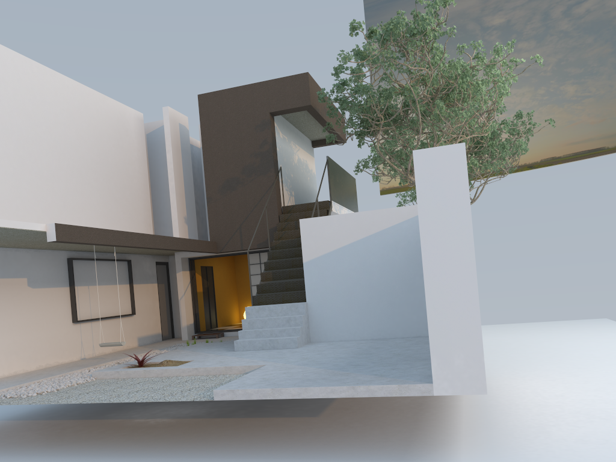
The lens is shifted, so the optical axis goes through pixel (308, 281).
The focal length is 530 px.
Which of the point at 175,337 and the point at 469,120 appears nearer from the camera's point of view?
the point at 469,120

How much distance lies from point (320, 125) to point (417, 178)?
9403 millimetres

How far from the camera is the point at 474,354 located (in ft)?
16.3

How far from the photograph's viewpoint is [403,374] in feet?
18.7

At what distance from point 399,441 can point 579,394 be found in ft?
9.86

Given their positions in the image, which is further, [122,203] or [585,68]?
[585,68]

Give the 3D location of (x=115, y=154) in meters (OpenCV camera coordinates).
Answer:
(-4.45, -2.93, 12.26)

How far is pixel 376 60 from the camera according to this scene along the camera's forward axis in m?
9.94

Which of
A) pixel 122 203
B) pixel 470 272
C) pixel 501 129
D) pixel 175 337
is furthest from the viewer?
pixel 501 129

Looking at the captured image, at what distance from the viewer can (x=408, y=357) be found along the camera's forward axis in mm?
6845

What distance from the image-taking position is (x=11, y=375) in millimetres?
8998

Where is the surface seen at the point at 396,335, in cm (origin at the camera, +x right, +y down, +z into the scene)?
(152, 95, 919)

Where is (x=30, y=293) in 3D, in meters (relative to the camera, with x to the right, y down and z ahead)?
(-4.99, 0.23, 9.55)

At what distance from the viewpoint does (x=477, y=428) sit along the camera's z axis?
6.08 metres

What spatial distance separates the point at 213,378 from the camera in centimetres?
726

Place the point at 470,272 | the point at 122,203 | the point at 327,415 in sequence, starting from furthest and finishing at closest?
the point at 122,203 → the point at 327,415 → the point at 470,272

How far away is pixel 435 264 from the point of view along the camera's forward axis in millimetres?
5057

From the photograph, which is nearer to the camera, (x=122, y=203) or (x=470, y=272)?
(x=470, y=272)

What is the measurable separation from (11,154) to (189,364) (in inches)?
201

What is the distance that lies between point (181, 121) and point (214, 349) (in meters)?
6.80

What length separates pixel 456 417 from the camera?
6.61m

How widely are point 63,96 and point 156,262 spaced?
4444 mm

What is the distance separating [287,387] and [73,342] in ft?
21.8
